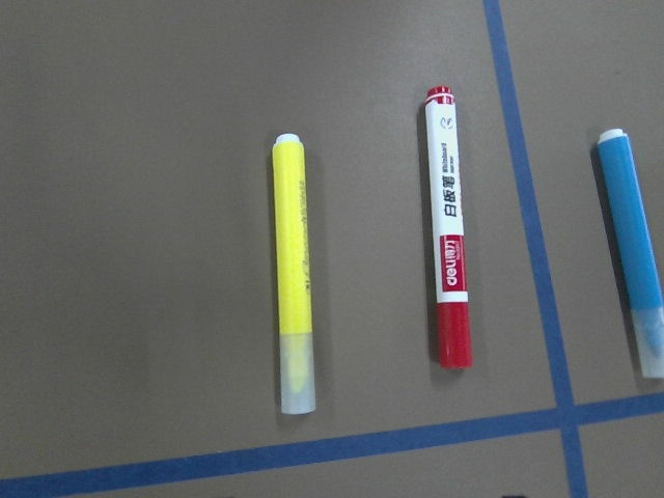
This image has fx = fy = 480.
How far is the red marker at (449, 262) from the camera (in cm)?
24.6
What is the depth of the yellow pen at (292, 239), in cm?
22.9
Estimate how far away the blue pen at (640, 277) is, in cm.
25.5
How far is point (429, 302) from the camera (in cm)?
24.7
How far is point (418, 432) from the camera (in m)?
0.23
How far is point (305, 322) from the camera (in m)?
0.22
